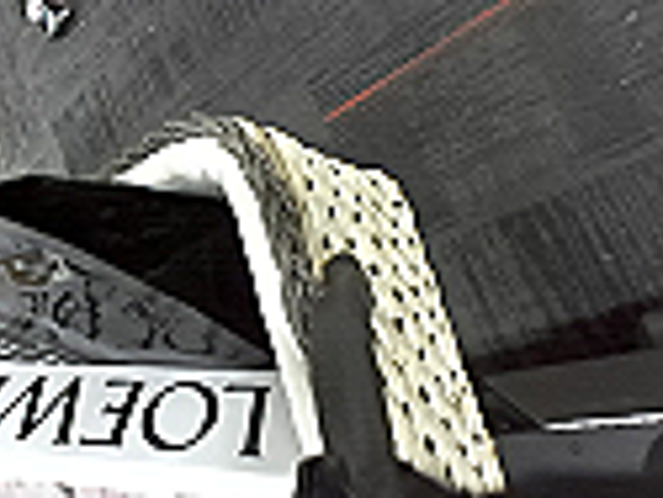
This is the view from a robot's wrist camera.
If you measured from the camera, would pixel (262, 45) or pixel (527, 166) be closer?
Pixel (527, 166).
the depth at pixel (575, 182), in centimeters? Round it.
About 61 cm.
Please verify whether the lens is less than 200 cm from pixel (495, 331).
Yes.
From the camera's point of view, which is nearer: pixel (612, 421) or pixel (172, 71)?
Pixel (612, 421).
